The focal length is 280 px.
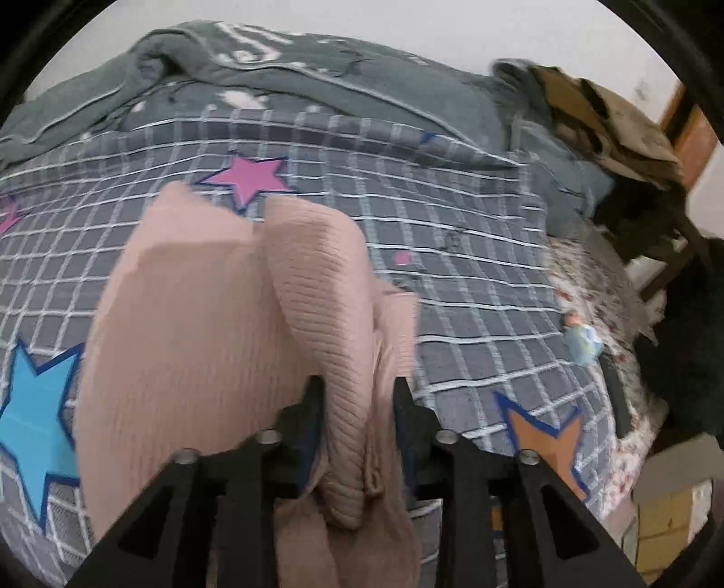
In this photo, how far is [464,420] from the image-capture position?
0.176m

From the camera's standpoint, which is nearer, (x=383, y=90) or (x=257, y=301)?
(x=257, y=301)

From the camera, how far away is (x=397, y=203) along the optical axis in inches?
12.30

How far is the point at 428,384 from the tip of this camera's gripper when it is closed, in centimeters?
7.7

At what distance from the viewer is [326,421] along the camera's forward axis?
10.0cm

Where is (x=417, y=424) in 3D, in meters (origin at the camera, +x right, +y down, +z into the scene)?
(0.020, 0.037, 0.087)

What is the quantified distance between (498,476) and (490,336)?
19.7cm

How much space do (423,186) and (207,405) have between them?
1.280 ft

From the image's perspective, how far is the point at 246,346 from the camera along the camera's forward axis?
0.140 m

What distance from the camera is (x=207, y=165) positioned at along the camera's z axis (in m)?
0.270

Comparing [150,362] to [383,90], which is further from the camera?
[383,90]

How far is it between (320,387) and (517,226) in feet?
1.368

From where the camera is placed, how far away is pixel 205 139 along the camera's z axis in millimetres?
280

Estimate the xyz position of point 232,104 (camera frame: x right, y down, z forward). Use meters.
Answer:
(-0.167, -0.280, 0.264)

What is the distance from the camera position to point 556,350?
25.0 centimetres

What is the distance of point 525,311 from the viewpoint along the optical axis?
0.934 feet

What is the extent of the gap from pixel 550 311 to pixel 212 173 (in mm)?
455

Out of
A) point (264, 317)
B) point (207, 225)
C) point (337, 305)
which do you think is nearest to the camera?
point (337, 305)

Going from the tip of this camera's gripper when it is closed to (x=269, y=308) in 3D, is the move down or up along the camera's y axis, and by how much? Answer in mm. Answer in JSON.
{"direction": "up", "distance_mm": 38}

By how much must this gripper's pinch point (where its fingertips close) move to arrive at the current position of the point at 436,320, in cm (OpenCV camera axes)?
(6.7, -3.0, 9.7)

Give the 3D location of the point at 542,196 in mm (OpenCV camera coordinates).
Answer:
(324, -207, 378)

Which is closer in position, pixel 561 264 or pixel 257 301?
pixel 257 301

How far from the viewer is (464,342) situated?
223mm

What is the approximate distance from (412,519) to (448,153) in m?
0.422

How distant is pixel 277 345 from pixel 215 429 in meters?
0.055

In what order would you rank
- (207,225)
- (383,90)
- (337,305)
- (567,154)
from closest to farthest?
(337,305)
(207,225)
(383,90)
(567,154)

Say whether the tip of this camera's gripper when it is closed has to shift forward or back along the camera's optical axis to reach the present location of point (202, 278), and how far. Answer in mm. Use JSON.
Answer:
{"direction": "forward", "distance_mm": 26}
